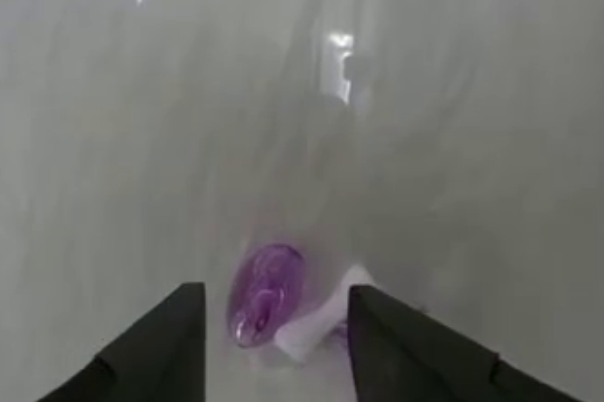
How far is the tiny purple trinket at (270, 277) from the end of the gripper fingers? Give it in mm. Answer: 21 millimetres
